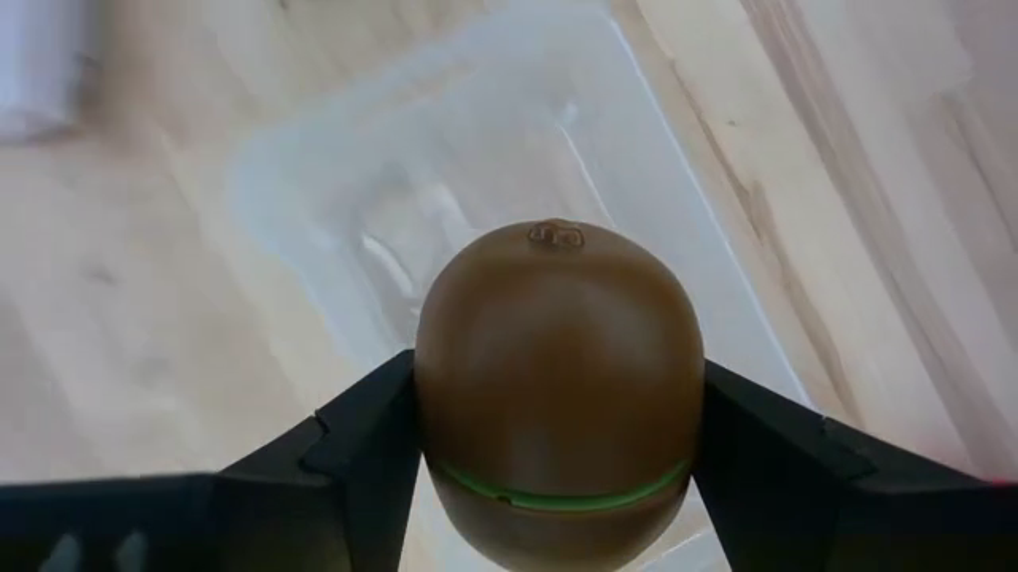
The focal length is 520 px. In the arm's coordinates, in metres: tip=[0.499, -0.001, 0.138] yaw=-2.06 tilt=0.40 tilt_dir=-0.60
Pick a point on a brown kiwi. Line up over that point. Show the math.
Brown kiwi: pixel (560, 358)
Spot straight below the gripper: (560, 381)
Gap right in the image: about -0.004 m
Gap up in the image: about 0.007 m
Image right, in the arm's axes = (cos(yaw), sin(yaw)) = (cos(-2.06), sin(-2.06)) = (-0.470, -0.883)
Image up, in the arm's axes = (-sin(yaw), cos(yaw)) = (0.883, -0.470)
Move = gap right * image right + gap up * image up = -0.004 * (-0.470, -0.883) + 0.007 * (0.883, -0.470) = (0.008, 0.000) m
Target = tip + move = (0.499, -0.001) + (0.008, 0.000) = (0.507, -0.001) m
Distance to move = sqrt(0.008^2 + 0.000^2) = 0.008 m
Already lined up (within 0.02 m)? 0.008 < 0.02, so yes
